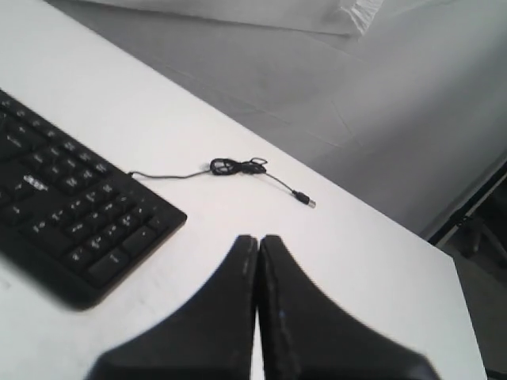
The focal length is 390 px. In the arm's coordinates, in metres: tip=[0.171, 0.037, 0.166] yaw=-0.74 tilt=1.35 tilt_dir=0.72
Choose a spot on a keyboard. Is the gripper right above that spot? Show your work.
Keyboard: at (72, 210)
Spot straight below the gripper: below the picture
Error right in the picture: about -0.078 m
Error up in the picture: about 0.161 m
Picture right, in the arm's axes = (cos(yaw), sin(yaw)) = (cos(-0.74), sin(-0.74)) = (0.738, -0.674)
Picture up, in the arm's axes = (-sin(yaw), cos(yaw)) = (0.674, 0.738)
Move = error right * picture right + error up * picture up = -0.078 * (0.738, -0.674) + 0.161 * (0.674, 0.738) = (0.051, 0.171) m
Goal = tip + move = (0.171, 0.037) + (0.051, 0.171) = (0.222, 0.208) m
Distance to move = sqrt(0.051^2 + 0.171^2) = 0.178 m
Lined up (within 0.02 m)? 0.178 >= 0.02, so no
